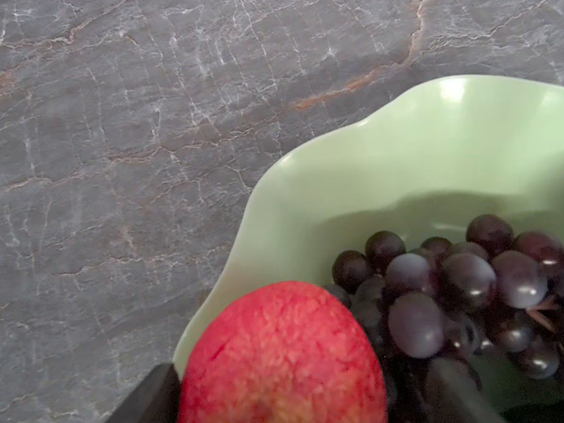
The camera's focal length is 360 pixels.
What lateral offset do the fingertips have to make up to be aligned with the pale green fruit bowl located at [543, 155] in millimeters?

Right by 107 mm

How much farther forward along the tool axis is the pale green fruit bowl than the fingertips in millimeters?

Roughly 76 mm

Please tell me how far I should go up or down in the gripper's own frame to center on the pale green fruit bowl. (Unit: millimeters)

Up by 29 mm

